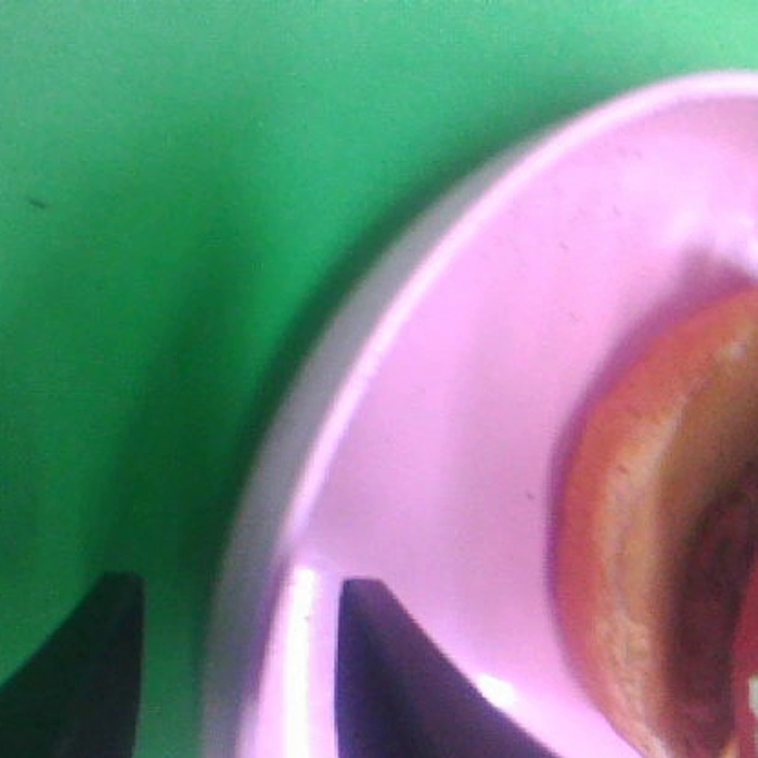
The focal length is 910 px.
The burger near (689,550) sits 0.147 m from the camera.
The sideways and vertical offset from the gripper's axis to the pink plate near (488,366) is 0.038 m to the right and 0.027 m up.
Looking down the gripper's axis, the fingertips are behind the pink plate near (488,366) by 0.034 m.
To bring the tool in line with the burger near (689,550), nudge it right.
